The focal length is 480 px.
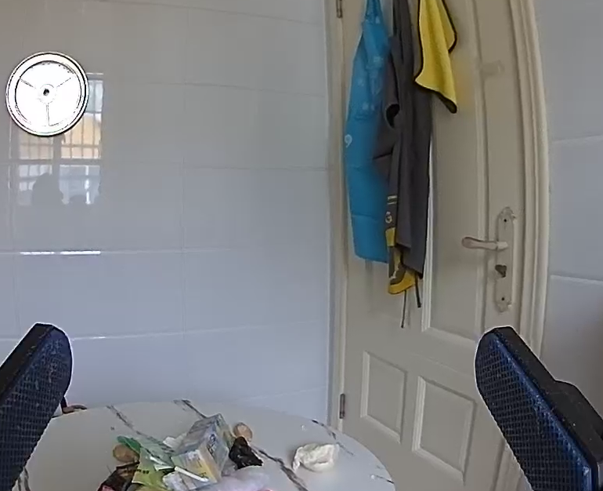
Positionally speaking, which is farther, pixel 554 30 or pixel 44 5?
pixel 44 5

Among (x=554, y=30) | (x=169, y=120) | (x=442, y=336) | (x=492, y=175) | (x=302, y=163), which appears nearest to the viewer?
(x=554, y=30)

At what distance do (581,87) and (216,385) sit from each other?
1.570 meters

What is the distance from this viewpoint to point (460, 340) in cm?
132.0

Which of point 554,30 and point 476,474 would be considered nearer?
point 554,30

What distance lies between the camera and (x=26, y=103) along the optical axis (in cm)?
141.6

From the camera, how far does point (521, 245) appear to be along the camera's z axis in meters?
1.098

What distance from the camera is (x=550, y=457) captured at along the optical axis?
7.9cm

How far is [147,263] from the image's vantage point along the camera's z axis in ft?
5.426

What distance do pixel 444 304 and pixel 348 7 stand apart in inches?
48.74

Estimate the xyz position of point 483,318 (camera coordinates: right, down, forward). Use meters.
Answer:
(0.488, 0.201, 1.231)

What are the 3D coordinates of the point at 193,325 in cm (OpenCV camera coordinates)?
(-39.5, 29.7, 174.3)

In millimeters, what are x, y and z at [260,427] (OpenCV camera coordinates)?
(-65, 306, 771)

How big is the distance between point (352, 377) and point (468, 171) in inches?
38.45

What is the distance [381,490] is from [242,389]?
1.344 meters

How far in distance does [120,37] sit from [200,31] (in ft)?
1.031

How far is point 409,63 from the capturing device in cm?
136.4

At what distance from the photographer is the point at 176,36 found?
1657 mm

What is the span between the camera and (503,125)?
44.24 inches

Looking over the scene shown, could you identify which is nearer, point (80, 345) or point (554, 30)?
point (554, 30)

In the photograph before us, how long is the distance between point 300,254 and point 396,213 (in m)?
0.657

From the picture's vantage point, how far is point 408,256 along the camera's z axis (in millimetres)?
1383

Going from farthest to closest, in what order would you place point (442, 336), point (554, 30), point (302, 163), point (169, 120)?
point (302, 163) > point (169, 120) > point (442, 336) > point (554, 30)
